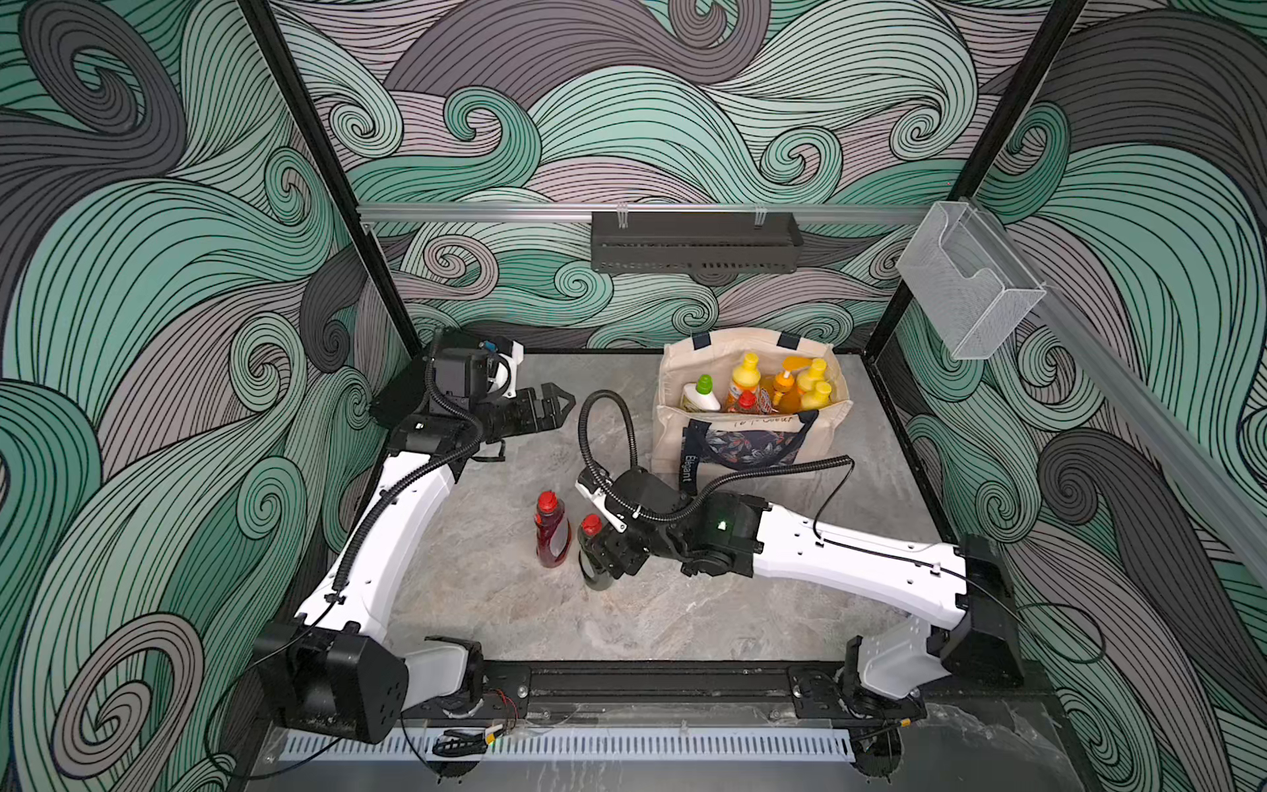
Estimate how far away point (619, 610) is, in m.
0.832
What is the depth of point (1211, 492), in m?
0.530
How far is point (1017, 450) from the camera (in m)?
0.832
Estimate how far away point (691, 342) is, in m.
0.920
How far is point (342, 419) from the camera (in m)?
0.967
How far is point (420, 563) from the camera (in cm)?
88.6
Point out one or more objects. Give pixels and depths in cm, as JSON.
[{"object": "yellow-green bottle red cap", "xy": [747, 404], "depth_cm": 89.1}, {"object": "large orange dish soap bottle", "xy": [786, 394], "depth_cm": 92.6}, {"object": "red liquid bottle red cap", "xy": [553, 536], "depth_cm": 79.4}]
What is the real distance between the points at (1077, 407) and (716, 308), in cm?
68.7
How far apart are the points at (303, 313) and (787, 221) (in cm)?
92.8
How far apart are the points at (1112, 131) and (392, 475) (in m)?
1.045
